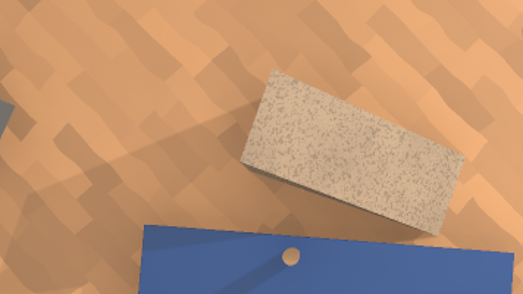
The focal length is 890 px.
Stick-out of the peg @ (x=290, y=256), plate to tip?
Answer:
About 1.1 inches.
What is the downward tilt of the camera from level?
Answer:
About 84 degrees.
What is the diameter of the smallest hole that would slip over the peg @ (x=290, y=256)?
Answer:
About 0.3 inches.
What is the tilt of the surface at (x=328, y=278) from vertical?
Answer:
About 90 degrees.
